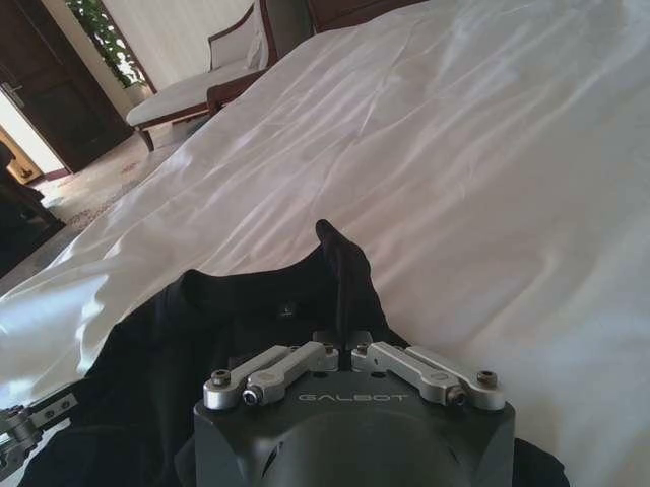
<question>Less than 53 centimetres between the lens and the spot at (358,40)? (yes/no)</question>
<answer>No</answer>
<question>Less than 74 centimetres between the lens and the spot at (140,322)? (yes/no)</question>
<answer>Yes</answer>
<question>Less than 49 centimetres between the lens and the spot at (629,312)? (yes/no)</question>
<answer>Yes</answer>
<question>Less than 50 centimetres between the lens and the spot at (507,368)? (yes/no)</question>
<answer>Yes</answer>
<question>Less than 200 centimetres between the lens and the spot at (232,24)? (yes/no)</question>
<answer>No</answer>
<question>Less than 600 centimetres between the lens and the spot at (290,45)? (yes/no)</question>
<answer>Yes</answer>
